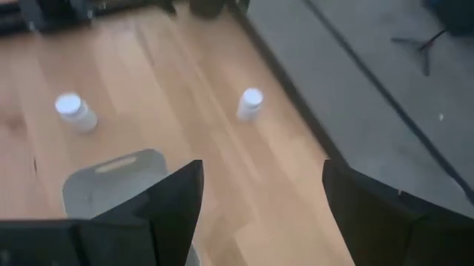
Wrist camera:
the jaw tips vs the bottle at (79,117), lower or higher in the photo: lower
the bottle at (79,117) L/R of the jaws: left
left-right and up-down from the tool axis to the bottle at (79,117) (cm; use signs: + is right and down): (-27, 6)
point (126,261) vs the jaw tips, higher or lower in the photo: lower
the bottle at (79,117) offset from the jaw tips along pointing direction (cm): 28
